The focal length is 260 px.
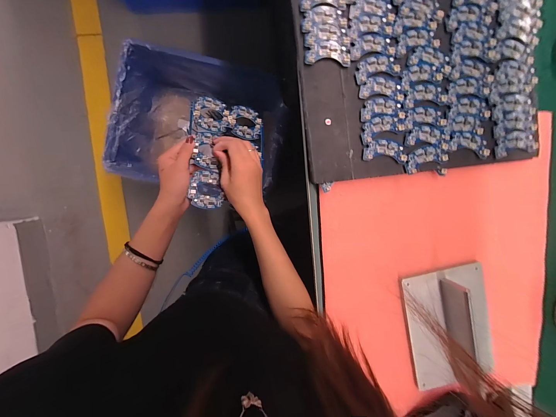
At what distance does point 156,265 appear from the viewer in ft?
1.337

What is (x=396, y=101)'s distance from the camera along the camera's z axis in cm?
37.9

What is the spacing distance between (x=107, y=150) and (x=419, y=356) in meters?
0.938

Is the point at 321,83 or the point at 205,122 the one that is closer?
the point at 321,83

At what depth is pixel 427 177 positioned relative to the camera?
0.418m

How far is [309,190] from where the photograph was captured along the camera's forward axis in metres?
0.425

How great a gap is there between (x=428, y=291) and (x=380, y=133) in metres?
0.271

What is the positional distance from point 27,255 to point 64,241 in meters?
0.128

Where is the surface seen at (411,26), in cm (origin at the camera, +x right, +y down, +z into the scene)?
(19.5, -26.6, 37.5)

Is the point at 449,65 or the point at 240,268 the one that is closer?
the point at 449,65

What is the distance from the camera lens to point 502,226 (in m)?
0.436

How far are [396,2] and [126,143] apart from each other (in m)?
0.826

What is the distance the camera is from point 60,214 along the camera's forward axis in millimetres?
1088

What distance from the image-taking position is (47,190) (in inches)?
42.65

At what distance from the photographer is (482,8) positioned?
0.376 m

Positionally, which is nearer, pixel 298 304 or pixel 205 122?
pixel 298 304

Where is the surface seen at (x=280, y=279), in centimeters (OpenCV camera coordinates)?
(0.4, 11.7, 42.3)

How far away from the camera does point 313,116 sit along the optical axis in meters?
0.382

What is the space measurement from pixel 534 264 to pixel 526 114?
0.252 metres

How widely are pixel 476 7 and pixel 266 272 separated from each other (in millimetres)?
512

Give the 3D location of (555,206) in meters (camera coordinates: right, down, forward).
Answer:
(1.050, -0.008, 0.970)

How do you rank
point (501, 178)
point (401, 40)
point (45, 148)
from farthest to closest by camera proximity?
1. point (45, 148)
2. point (501, 178)
3. point (401, 40)

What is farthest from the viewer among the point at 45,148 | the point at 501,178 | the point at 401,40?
the point at 45,148
